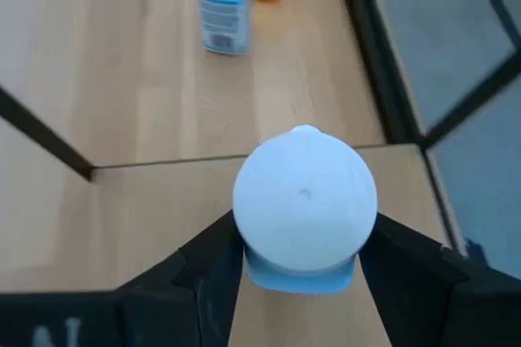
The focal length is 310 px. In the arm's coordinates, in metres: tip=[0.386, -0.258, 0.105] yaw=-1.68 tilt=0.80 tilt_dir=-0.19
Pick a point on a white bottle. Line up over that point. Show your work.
White bottle: at (222, 35)
Going straight down, the gripper lands at: (304, 224)
Offset right in the image ≈ -0.047 m
Offset up in the image ≈ 0.178 m
Image right, in the arm's axes = (cos(yaw), sin(yaw)) = (cos(-1.68), sin(-1.68)) = (-0.109, -0.994)
Image up, in the arm's axes = (-sin(yaw), cos(yaw)) = (0.994, -0.109)
Move = offset right × image right + offset up × image up = -0.047 × (-0.109, -0.994) + 0.178 × (0.994, -0.109) = (0.182, 0.027) m
Target = tip + move = (0.386, -0.258) + (0.182, 0.027) = (0.568, -0.231) m
Length of the move = √(0.182² + 0.027²) = 0.184 m
Lined up already (within 0.02 m)? 0.184 ≥ 0.02, so no
